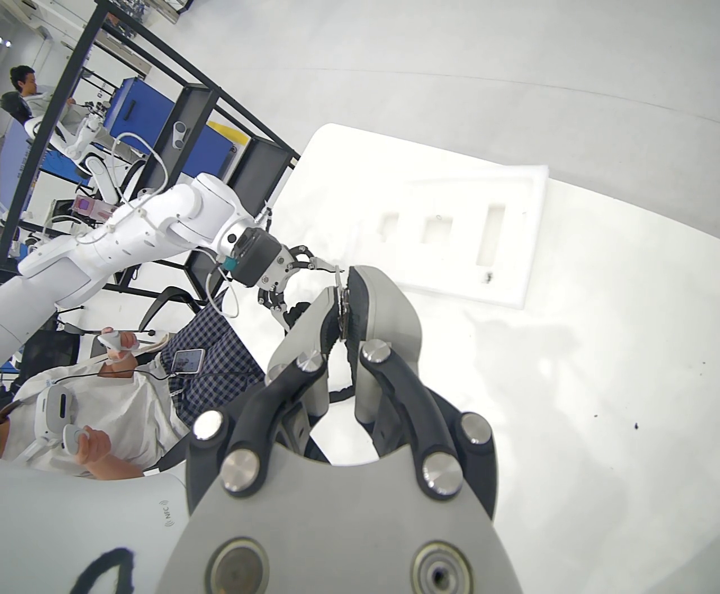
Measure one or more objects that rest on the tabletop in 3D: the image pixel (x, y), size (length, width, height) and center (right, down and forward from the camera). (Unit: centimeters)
- white foam tray: [473, 235], [34.1, 21.3, 3.1], [11.5, -11.0, 46.6] cm

